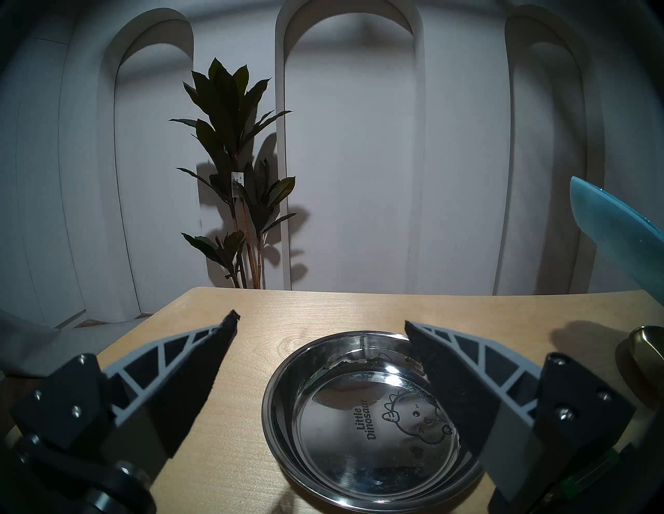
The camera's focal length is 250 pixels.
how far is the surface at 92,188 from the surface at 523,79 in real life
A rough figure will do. Straight line: 10 ft.
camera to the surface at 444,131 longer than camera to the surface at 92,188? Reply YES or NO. NO
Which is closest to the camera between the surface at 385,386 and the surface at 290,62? the surface at 385,386
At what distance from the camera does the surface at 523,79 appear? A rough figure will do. It's 4 ft away.
